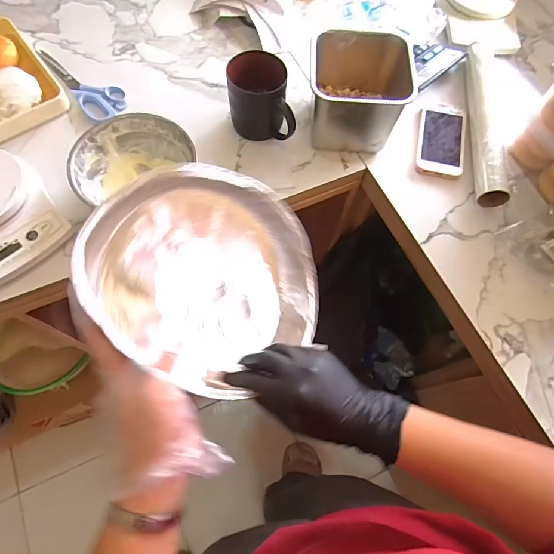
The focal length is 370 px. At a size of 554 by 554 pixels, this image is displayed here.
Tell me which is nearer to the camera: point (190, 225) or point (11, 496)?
point (190, 225)

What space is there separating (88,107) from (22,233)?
240 millimetres

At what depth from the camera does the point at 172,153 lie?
539 mm

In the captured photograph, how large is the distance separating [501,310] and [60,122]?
2.245ft

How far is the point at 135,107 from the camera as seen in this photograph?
58.0 centimetres

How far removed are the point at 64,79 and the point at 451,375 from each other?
793mm

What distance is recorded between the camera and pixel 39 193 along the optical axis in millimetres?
493

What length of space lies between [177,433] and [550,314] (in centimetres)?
47.9

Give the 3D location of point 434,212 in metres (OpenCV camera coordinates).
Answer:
(0.226, -0.092, 0.527)

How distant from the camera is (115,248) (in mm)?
320

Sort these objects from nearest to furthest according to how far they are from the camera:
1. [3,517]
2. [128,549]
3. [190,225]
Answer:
[128,549] < [190,225] < [3,517]

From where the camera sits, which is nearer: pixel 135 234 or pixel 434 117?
pixel 135 234

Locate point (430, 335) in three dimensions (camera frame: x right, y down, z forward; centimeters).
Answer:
(33.9, 12.9, 81.8)

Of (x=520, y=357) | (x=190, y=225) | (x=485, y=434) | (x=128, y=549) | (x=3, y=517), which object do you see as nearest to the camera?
(x=128, y=549)

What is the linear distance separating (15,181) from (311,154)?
0.41m

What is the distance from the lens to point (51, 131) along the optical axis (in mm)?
556

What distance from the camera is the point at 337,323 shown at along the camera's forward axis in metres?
0.82

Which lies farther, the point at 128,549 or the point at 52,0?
the point at 52,0

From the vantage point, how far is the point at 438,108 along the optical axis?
59.1cm

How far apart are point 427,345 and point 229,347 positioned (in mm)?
584

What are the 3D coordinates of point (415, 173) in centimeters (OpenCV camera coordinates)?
(20.8, -15.6, 55.5)

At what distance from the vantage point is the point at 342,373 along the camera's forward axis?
33.0 cm

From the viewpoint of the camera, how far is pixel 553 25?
685 millimetres
